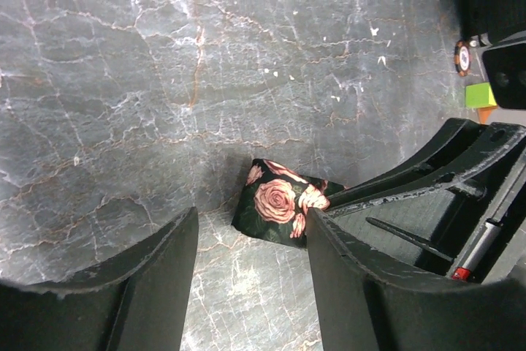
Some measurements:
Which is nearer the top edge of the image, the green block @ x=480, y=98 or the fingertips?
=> The green block @ x=480, y=98 is closer to the top edge than the fingertips.
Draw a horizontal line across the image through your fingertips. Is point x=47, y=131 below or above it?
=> In the image, point x=47, y=131 is above the fingertips.
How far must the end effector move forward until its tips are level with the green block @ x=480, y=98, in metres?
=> 0.219 meters or so.
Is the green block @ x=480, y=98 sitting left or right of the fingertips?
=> right
